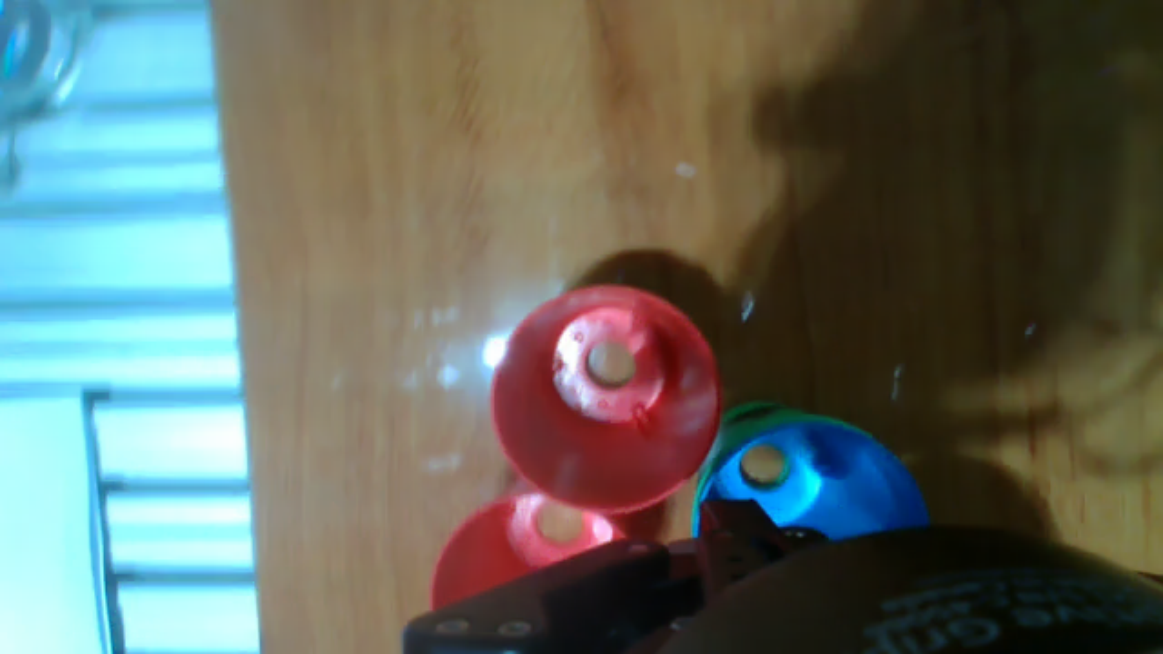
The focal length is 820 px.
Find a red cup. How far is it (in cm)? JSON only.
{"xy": [607, 436], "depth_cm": 34.7}
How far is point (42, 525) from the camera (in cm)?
39.1
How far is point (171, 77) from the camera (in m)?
0.371
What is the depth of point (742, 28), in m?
0.358
